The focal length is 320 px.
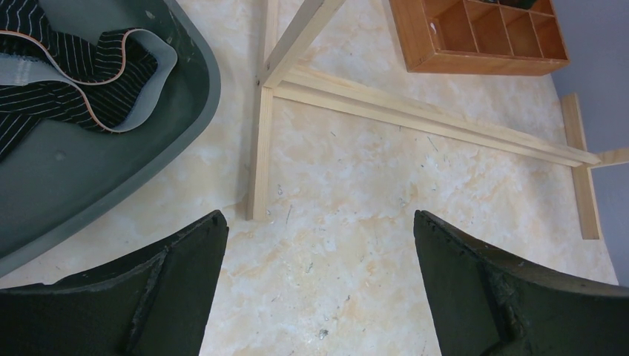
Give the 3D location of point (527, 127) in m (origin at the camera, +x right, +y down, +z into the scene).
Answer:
(0.352, -0.087, 0.539)

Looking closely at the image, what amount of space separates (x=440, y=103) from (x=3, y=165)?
46.5 centimetres

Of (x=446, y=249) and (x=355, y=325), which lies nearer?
(x=446, y=249)

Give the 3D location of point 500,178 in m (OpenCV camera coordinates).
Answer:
(0.272, 0.000, 0.479)

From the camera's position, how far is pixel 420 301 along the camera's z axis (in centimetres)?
36.9

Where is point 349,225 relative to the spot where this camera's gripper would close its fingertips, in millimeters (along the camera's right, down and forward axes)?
(32, 32, 196)

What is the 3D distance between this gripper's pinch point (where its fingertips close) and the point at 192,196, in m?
0.171

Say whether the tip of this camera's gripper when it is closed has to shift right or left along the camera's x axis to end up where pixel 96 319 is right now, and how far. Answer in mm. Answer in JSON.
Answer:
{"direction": "left", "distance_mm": 44}

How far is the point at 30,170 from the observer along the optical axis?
229 millimetres

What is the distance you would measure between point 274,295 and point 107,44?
24.9 cm

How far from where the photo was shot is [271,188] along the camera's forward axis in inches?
12.32

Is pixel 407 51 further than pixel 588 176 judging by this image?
No

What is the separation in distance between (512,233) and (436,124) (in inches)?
8.22

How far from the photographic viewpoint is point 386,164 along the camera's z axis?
1.263 ft

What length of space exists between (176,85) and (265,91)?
78 mm

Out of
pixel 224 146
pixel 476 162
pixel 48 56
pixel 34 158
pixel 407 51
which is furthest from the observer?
pixel 476 162

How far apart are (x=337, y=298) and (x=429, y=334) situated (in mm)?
130

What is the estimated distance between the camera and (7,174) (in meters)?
0.223

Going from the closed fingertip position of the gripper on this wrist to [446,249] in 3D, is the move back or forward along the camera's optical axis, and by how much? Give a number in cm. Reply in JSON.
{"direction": "back", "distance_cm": 3.8}

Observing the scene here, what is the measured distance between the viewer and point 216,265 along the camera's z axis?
0.133 metres

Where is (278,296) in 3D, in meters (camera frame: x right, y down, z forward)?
(-0.038, 0.110, 0.297)

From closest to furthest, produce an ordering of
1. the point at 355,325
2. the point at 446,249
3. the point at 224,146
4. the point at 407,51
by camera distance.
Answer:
the point at 446,249 → the point at 224,146 → the point at 355,325 → the point at 407,51

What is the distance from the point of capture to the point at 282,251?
1.005 ft

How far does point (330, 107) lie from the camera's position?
357mm

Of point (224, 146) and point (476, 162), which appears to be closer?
point (224, 146)

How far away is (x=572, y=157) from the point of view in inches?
20.39
